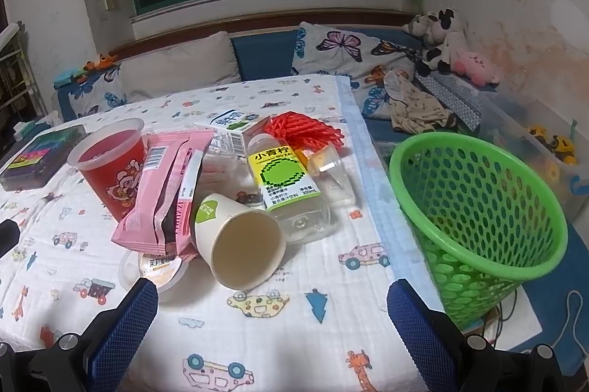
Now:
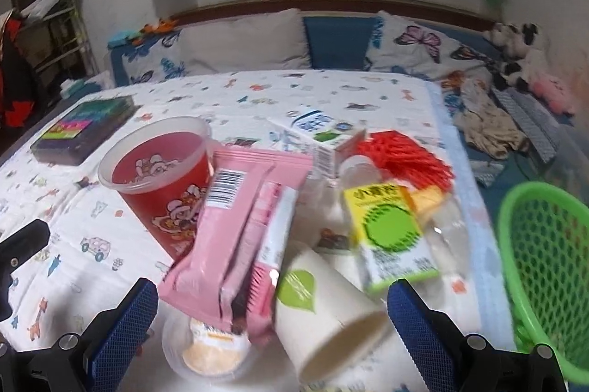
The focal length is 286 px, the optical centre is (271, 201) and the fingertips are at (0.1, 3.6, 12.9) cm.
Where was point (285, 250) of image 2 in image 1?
[196, 188]
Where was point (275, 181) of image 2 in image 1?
[188, 147]
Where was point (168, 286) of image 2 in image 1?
[120, 230]
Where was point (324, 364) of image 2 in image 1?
[239, 273]
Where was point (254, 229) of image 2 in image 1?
[174, 178]
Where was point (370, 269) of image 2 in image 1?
[265, 200]
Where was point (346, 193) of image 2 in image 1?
[249, 158]
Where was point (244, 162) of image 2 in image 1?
[167, 141]
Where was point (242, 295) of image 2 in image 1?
[171, 223]
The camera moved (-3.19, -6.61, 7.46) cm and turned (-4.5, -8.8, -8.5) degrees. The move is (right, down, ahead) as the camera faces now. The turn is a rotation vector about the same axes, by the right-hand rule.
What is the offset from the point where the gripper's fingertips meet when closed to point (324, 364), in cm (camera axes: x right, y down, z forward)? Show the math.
Match in image 1: (239, 273)
Lens distortion: too large to triangulate
Depth by eye ≈ 14.8 cm
Right of the camera ≈ 3.2 cm
Down from the camera ≈ 9.7 cm
Offset = (right, down, depth) − fingertips = (3.2, 9.7, 14.8) − (0.1, 3.6, 12.9) = (3.1, 6.1, 1.9) cm
Between the fingers? no
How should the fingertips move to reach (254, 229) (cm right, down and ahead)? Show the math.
Match in image 1: (174, 178)
Lens distortion: small
With the camera's turn undone = (174, 178) rotated by (4.5, 8.8, 8.5) degrees = (226, 146)
Parallax in y = 146 − 229 = -83 px
Pixels from centre = 146 − 201 = -55 px
Depth = (focal length × move down − pixels from centre × move ahead) ÷ parallax = (286 × (-6.61) − (-55) × 7.46) ÷ (-83) = (-1890.46 − (-410.3)) ÷ (-83) = -1480.16 ÷ (-83) = 17.8 cm
Right of the camera = (x − centre x) × depth ÷ focal length = (254 − 271) × 17.8 ÷ 286 = -1.1 cm
Down from the camera = (y − centre y) × depth ÷ focal length = (229 − 201) × 17.8 ÷ 286 = 1.7 cm
Offset = (right, down, depth) − fingertips = (-1.1, 1.7, 17.8) − (0.1, 3.6, 12.9) = (-1.2, -1.9, 4.9) cm
Between the fingers? no
